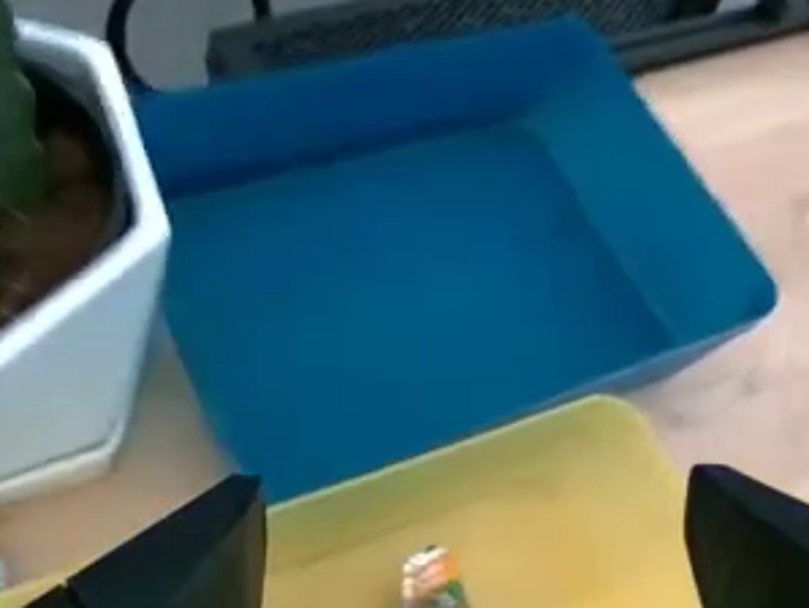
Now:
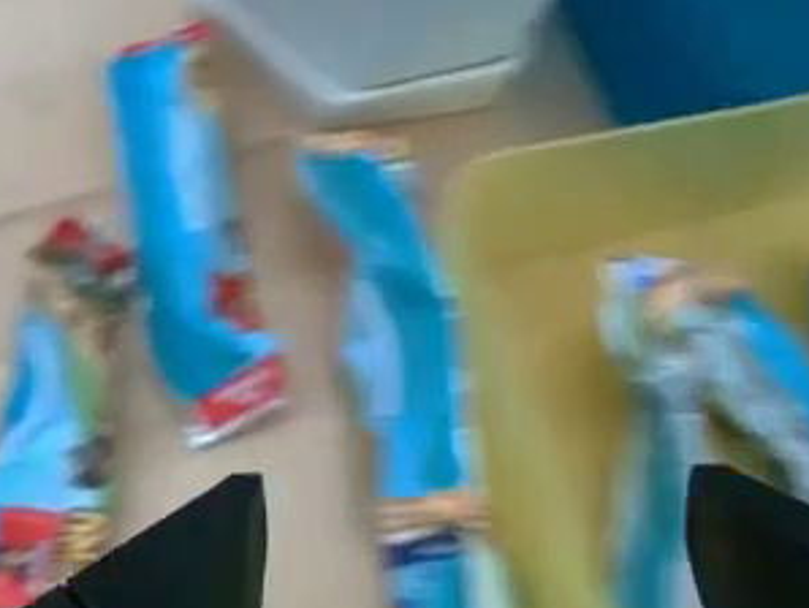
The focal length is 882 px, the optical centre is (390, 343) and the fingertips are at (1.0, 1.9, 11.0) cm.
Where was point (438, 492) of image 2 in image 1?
out of view
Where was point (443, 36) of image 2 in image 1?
[31, 434]
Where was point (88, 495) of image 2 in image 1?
out of view
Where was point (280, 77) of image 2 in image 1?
out of view
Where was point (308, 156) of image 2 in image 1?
out of view
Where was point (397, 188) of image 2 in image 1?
out of view
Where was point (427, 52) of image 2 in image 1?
[17, 450]
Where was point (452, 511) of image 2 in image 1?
out of view
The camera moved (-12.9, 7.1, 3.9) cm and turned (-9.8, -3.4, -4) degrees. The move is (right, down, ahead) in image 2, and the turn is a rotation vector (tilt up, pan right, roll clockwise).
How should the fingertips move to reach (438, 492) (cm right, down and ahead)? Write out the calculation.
Same point in image 1: out of view, so can't triangulate
Depth ≈ 24.5 cm
Right of the camera = (x − centre x) × depth ÷ focal length = (438 − 390) × 24.5 ÷ 882 = 1.3 cm
Down from the camera = (y − centre y) × depth ÷ focal length = (492 − 343) × 24.5 ÷ 882 = 4.1 cm
Offset = (right, down, depth) − fingertips = (1.3, 4.1, 24.5) − (1.0, 1.9, 11.0) = (0.3, 2.2, 13.5) cm
If I closed now, would that point be between the fingertips? no
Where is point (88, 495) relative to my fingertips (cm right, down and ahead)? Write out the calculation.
Same point in image 1: out of view, so can't triangulate
Depth ≈ 23.4 cm
Right of the camera = (x − centre x) × depth ÷ focal length = (88 − 390) × 23.4 ÷ 882 = -8.0 cm
Down from the camera = (y − centre y) × depth ÷ focal length = (495 − 343) × 23.4 ÷ 882 = 4.0 cm
Offset = (right, down, depth) − fingertips = (-8.0, 4.0, 23.4) − (1.0, 1.9, 11.0) = (-9.0, 2.1, 12.4) cm
If I closed now, would that point be between the fingertips? no
